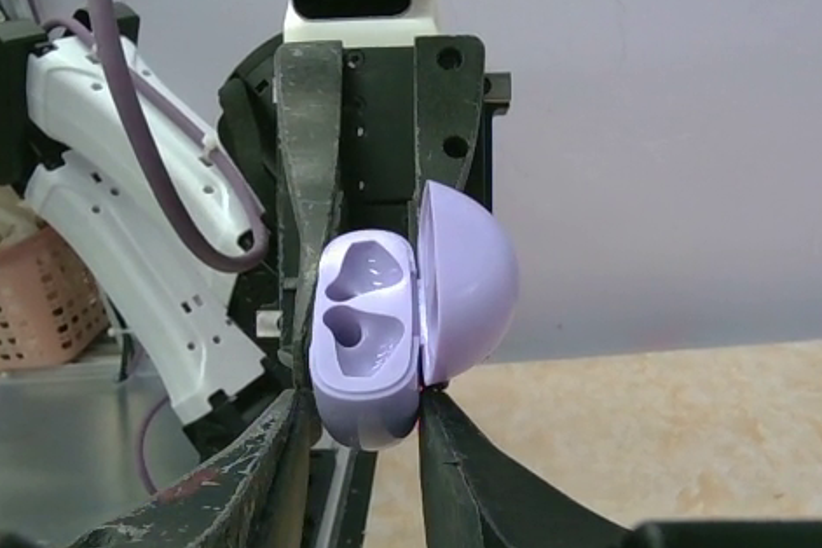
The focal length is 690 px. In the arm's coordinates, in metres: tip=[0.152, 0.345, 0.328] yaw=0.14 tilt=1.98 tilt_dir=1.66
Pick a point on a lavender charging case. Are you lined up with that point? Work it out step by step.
Lavender charging case: pixel (404, 321)
Going straight down, the gripper lands at: (368, 403)
Gap right in the image: about 0.009 m
Gap up in the image: about -0.006 m (measured parallel to the ground, though from here the point appears above the landing spot)
Image right, in the arm's axes = (cos(yaw), sin(yaw)) = (cos(0.14), sin(0.14)) = (0.990, 0.140)
Image up, in the arm's axes = (-sin(yaw), cos(yaw)) = (-0.140, 0.990)
Move = gap right * image right + gap up * image up = 0.009 * (0.990, 0.140) + (-0.006) * (-0.140, 0.990) = (0.010, -0.005) m
Goal = tip + move = (0.152, 0.345) + (0.010, -0.005) = (0.162, 0.340) m
Distance to move = sqrt(0.010^2 + (-0.005)^2) = 0.011 m
Lined up (within 0.02 m)? 0.011 < 0.02, so yes
